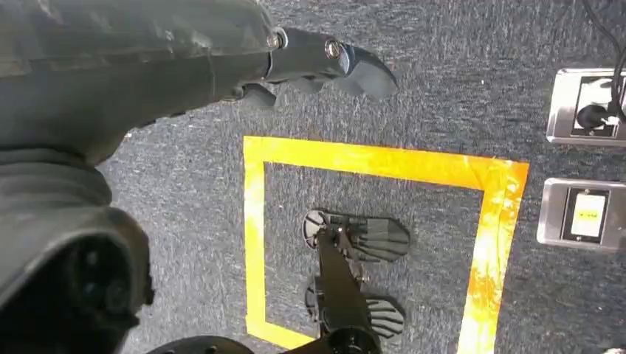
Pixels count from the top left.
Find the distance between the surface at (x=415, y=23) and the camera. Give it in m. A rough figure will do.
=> I'd estimate 0.54 m.
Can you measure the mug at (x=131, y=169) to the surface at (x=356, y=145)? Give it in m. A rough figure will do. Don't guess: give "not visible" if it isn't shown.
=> not visible
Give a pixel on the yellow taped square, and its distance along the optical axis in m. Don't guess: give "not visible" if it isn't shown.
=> (x=370, y=158), 0.62 m
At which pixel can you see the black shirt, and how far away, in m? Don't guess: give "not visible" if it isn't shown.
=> not visible
